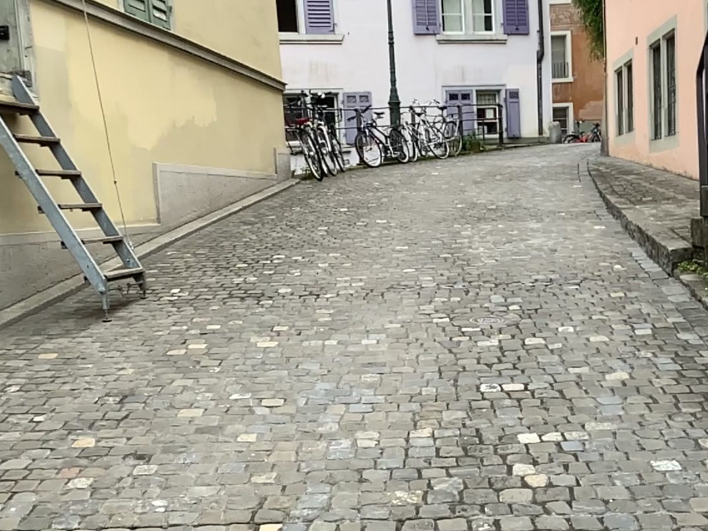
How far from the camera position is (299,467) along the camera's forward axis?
12.1 feet

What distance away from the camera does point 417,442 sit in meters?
3.88

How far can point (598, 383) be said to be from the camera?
4449 mm

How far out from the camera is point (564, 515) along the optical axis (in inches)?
126

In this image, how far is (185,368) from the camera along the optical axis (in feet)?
16.3

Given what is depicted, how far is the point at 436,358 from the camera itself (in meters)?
4.89
